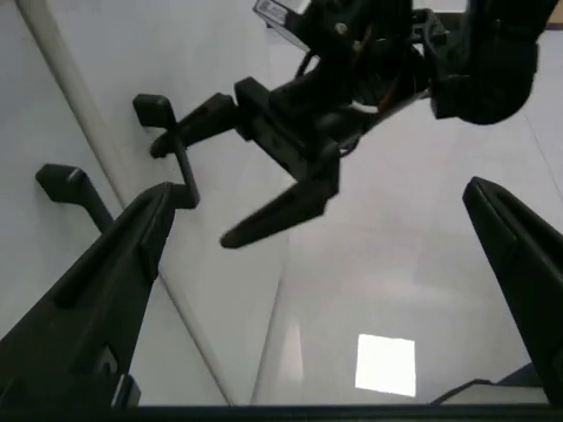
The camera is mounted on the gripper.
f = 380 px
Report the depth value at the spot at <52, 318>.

Maybe 7.8 centimeters.

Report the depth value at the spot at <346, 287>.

Maybe 89.6 centimeters.

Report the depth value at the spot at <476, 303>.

Maybe 86.4 centimeters.

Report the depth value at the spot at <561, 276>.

Maybe 8.3 centimeters.

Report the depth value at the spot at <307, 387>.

Maybe 76.6 centimeters.

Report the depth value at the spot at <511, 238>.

Maybe 9.9 centimeters.

